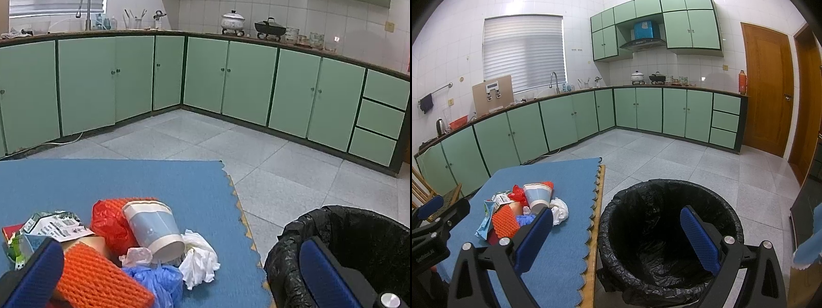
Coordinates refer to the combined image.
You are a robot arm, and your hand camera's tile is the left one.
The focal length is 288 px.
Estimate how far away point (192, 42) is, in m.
2.592
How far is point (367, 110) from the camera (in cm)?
180.4
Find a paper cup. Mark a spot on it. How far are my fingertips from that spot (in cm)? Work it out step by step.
Where the fingertips would meet: at (183, 237), depth ~ 13.1 cm
Paper cup: at (155, 229), depth ~ 34.6 cm
Ahead = object depth - fingertip depth = 34.6 - 13.1 = 21.5 cm
Right of the fingertips ~ -3.4 cm
Down from the fingertips ~ 4.8 cm
Straight-line distance = sqrt(ahead**2 + right**2 + down**2) = sqrt(21.5**2 + (-3.4)**2 + 4.8**2) = 22.3 cm
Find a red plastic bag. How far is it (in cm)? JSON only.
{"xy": [111, 225], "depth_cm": 35.5}
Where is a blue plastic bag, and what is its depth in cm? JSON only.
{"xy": [160, 290], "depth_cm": 28.0}
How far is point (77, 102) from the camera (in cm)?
192.1
